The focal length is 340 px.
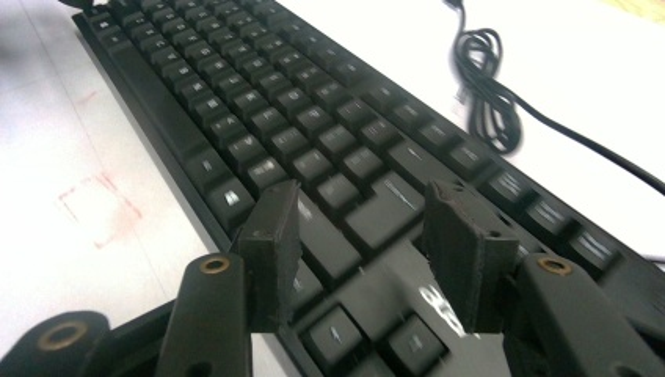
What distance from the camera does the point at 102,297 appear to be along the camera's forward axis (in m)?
0.143

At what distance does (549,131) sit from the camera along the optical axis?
0.197 meters

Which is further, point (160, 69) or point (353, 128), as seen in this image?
point (160, 69)

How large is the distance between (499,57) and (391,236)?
6.24 inches

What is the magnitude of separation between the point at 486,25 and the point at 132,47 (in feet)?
0.848

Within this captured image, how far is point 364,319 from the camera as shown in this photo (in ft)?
0.398

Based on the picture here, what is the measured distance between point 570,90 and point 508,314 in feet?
0.688

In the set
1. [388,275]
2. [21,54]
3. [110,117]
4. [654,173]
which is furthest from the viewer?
[21,54]

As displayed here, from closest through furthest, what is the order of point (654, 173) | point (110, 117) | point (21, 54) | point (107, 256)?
point (107, 256) < point (654, 173) < point (110, 117) < point (21, 54)

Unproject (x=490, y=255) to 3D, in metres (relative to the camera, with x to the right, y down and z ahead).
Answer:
(0.034, 0.014, 0.073)

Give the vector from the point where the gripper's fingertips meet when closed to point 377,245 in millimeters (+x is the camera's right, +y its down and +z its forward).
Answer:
(9, 14, 22)

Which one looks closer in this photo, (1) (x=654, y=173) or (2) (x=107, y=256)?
(2) (x=107, y=256)

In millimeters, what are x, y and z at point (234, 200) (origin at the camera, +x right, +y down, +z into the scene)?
(-43, 5, 150)

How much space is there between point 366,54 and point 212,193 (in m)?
0.155

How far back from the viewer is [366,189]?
153mm

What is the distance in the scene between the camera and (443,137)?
0.543ft

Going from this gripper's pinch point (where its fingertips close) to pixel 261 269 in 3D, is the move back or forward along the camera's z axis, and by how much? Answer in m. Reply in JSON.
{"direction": "back", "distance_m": 0.039}

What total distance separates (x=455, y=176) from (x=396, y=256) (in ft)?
0.160

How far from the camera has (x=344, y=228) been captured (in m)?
0.143

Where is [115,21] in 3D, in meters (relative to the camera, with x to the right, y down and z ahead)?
(-0.156, -0.121, 0.244)

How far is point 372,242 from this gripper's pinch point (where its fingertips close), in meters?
0.027

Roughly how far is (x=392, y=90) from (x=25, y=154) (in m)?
0.209

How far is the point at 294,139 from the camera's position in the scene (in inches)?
6.64

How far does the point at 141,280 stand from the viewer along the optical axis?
0.483 ft

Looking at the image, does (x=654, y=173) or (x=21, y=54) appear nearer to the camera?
(x=654, y=173)

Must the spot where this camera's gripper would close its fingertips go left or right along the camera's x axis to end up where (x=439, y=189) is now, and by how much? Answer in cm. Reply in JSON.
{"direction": "right", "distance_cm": 2.1}

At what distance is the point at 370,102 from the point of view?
18.6 cm
